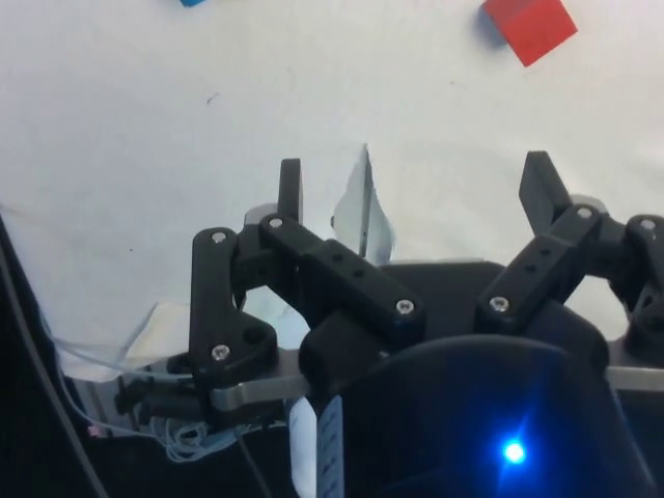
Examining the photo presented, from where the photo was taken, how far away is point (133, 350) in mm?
793

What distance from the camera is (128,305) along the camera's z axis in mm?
761

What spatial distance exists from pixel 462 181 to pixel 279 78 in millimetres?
227

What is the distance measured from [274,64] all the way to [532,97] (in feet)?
0.823

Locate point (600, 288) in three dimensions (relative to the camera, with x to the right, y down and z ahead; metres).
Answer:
(0.348, 0.038, 0.830)

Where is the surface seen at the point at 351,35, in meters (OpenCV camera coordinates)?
(0.015, -0.197, 0.556)

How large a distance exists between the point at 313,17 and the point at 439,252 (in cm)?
31.9

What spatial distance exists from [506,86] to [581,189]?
6.64 inches

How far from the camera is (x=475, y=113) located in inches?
24.48

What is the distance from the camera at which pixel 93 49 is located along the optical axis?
54.3 centimetres

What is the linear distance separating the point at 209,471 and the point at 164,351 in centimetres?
26.3

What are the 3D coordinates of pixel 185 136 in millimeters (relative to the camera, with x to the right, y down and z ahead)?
(-143, -119, 610)

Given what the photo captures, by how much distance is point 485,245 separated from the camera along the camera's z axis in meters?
0.747

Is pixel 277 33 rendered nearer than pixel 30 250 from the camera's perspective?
Yes

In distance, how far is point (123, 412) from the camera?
0.899 metres

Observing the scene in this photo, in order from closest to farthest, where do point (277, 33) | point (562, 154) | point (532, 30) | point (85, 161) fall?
point (532, 30), point (277, 33), point (85, 161), point (562, 154)

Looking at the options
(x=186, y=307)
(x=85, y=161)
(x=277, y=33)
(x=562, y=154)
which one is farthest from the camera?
(x=186, y=307)

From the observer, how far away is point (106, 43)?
1.775ft

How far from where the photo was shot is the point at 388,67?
1.902ft

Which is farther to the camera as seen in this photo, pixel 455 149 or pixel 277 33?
pixel 455 149

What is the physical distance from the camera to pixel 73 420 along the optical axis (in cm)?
91.7

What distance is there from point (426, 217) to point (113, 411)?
0.532 meters

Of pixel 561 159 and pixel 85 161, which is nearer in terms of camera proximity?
pixel 85 161
